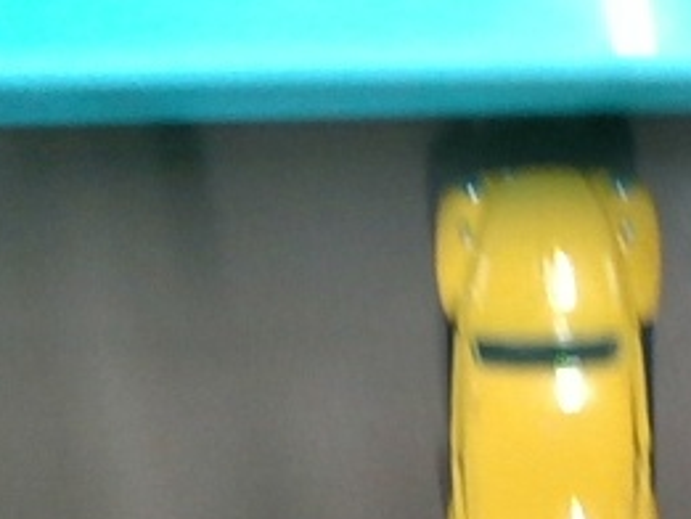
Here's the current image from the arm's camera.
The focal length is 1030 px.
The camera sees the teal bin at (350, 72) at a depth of 15 centimeters.
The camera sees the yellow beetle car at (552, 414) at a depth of 21 centimeters.
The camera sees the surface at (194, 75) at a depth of 15 centimeters.
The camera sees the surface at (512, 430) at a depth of 21 centimeters.
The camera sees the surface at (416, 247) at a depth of 24 centimeters.
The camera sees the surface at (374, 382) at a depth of 25 centimeters.
